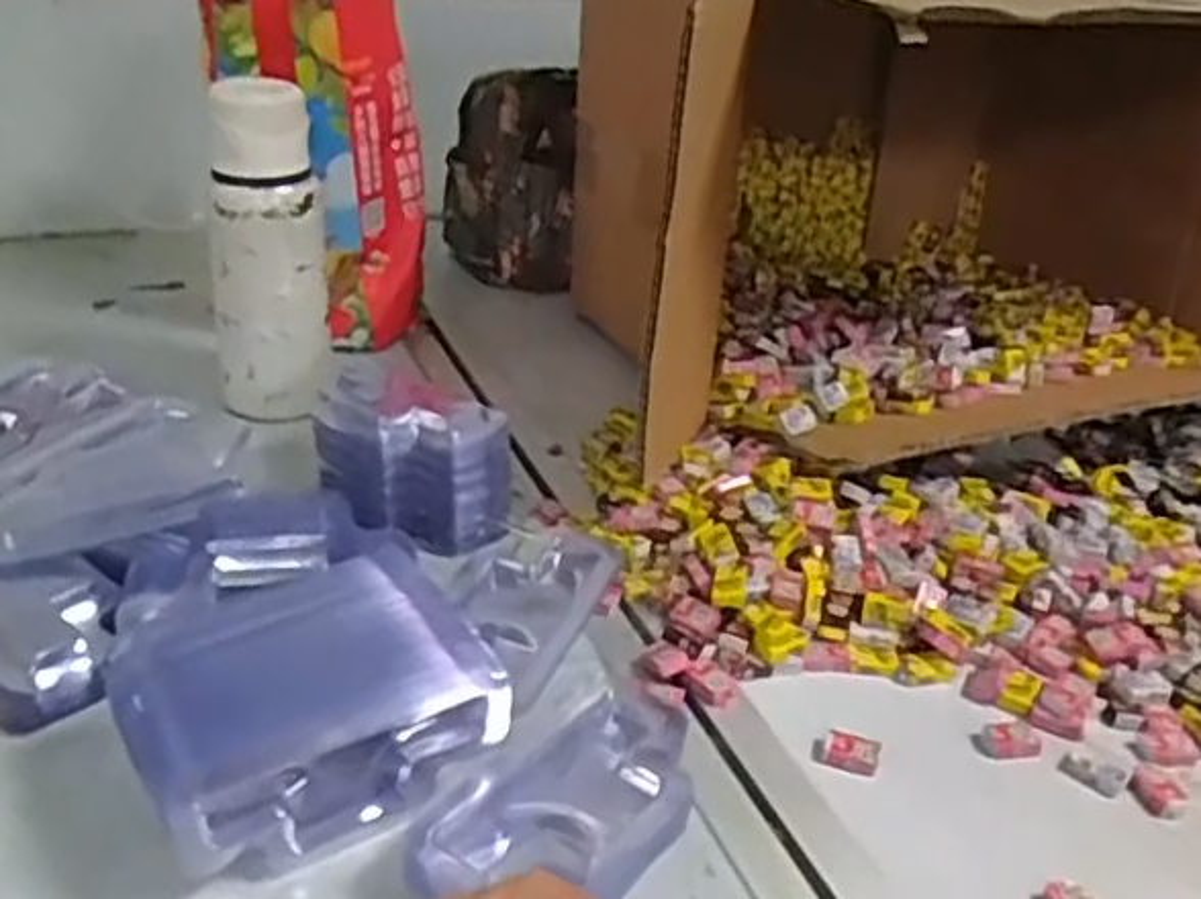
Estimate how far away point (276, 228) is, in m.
0.727
